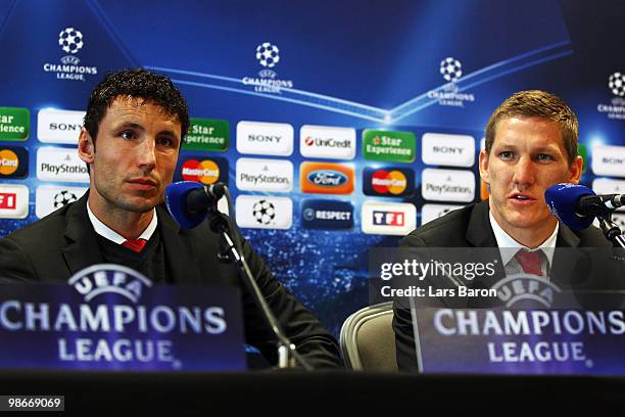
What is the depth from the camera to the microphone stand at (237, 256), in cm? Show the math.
Edge pixels: (214, 207), (295, 367)
Actual size parallel to the image plane ≈ 25.0 cm
Size in the image = √((295 − 214)² + (367 − 207)²) = 179 px
Focal length ≈ 2930 px
Distance from the camera = focal length × actual size ÷ size in the image = 2930 × 25.0 ÷ 179 = 409.2 cm
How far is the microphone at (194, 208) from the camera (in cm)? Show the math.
Edge pixels: (164, 195), (224, 195)
Actual size parallel to the image plane ≈ 8.5 cm
Size in the image = 224 − 164 = 60 px
Distance from the camera = focal length × actual size ÷ size in the image = 2930 × 8.5 ÷ 60 = 415.1 cm
